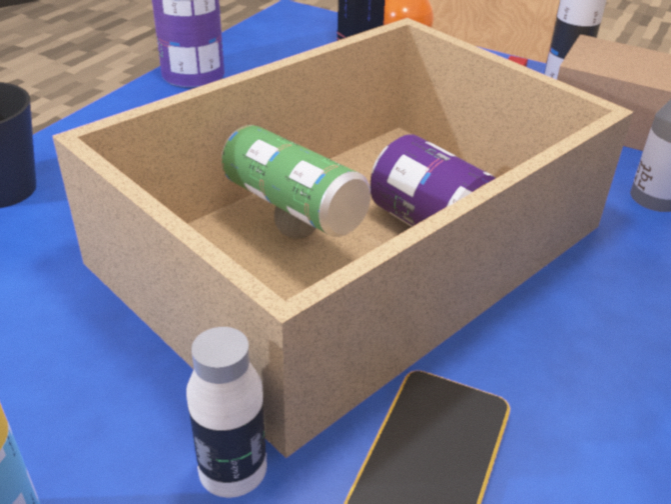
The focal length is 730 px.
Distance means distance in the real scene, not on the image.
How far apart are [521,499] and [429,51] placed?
451mm

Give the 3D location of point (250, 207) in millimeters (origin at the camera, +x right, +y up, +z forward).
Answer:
(-79, 41, 683)

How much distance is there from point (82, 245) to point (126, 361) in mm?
119

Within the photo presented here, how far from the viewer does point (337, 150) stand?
0.76 meters

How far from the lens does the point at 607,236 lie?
2.187ft

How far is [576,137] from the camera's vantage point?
0.57 metres

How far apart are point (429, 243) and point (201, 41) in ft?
1.59

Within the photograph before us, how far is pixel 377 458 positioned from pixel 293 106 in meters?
0.35

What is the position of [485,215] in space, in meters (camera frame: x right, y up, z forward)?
(0.104, 0.025, 0.505)

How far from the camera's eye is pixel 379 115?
776 millimetres

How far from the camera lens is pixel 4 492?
38.2 centimetres

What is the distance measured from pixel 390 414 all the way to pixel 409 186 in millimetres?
210

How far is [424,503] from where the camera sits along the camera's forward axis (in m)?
0.44

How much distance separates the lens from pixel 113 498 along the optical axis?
449 millimetres

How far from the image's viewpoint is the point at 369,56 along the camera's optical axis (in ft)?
2.36

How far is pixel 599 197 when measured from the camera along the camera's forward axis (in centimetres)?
64.4

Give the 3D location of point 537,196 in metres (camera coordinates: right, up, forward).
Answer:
(0.154, 0.042, 0.550)

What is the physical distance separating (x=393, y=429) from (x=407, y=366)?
0.209ft
